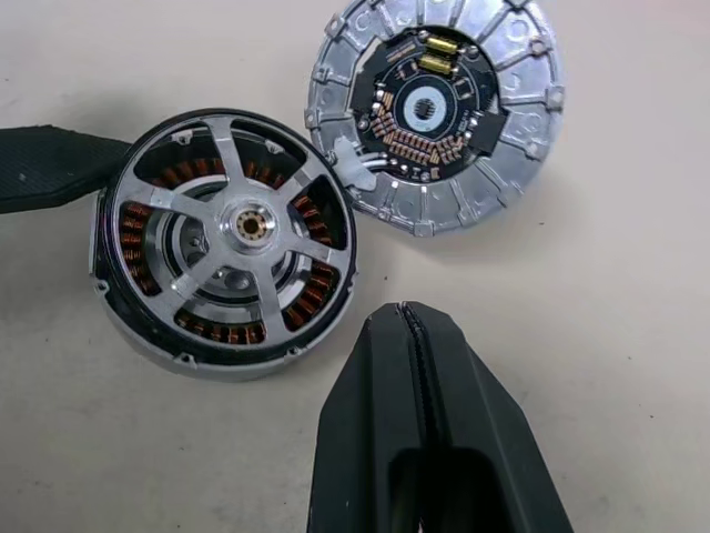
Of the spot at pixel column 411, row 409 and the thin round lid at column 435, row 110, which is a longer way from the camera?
The more distant is the thin round lid at column 435, row 110.
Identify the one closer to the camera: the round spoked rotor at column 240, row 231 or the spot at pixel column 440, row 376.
The closer one is the spot at pixel column 440, row 376.
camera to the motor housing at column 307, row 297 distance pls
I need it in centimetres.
It's 14.8 centimetres away.
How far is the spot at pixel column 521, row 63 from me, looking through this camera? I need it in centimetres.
Maybe 13.3 centimetres.
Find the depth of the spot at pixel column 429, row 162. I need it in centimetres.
The spot at pixel column 429, row 162 sits about 15.0 centimetres away.
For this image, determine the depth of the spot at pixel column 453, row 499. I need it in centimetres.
It's 6.1 centimetres away.
